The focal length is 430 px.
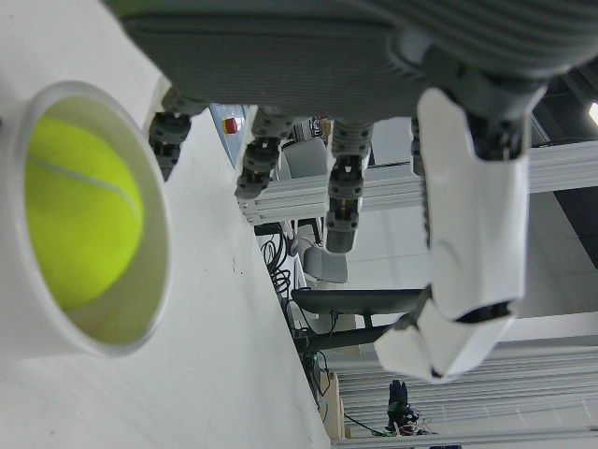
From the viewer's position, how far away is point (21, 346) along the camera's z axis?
0.13 m

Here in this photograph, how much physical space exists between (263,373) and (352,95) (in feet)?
2.21

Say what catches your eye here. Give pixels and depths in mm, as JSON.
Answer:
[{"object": "ball", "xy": [79, 219], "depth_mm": 156}, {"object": "cup wall", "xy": [153, 289], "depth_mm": 184}]

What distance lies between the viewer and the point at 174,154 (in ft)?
0.58

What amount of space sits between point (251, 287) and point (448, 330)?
0.61 metres

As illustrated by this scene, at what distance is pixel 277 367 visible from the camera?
82.5 cm

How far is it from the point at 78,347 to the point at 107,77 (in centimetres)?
26.3

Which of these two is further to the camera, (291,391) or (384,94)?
(291,391)

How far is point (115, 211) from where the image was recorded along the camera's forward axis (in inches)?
6.53

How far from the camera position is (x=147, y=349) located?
13.55 inches

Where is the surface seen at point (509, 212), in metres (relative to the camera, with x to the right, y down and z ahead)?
(0.038, -0.002, 0.078)

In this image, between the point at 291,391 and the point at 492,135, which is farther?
the point at 291,391

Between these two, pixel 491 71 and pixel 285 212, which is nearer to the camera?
pixel 491 71

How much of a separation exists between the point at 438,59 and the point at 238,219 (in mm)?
593

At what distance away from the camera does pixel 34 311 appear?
117mm

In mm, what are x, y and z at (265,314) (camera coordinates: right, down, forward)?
(-61, 163, 764)

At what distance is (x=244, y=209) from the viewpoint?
66.7 cm

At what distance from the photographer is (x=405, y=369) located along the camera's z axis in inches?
4.50
